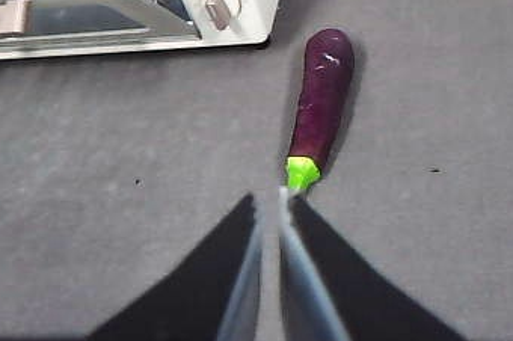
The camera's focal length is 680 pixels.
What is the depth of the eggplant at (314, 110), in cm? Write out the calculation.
Actual size ≈ 3.6 cm
Endpoints: (298, 108), (341, 115)
Size in pixels = √((341 − 298)² + (115 − 108)²) = 44 px
Distance = focal length × actual size ÷ size in pixels = 680 × 3.6 ÷ 44 = 55.6 cm
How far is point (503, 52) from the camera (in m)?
0.584
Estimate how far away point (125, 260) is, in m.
0.524
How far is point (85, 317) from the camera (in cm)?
49.6
